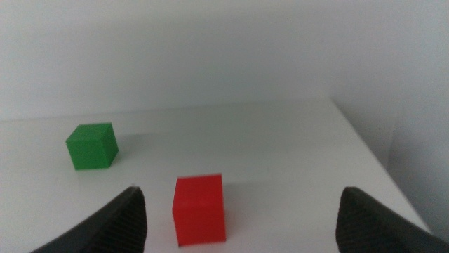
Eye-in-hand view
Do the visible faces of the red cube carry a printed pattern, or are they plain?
The visible faces of the red cube are plain.

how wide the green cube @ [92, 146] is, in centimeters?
about 7 cm

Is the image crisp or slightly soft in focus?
Slightly soft

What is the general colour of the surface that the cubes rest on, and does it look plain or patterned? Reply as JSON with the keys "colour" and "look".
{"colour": "light grey", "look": "plain"}

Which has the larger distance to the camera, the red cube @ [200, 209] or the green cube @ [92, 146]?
the green cube

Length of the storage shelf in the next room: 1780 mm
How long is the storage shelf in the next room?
1780 mm

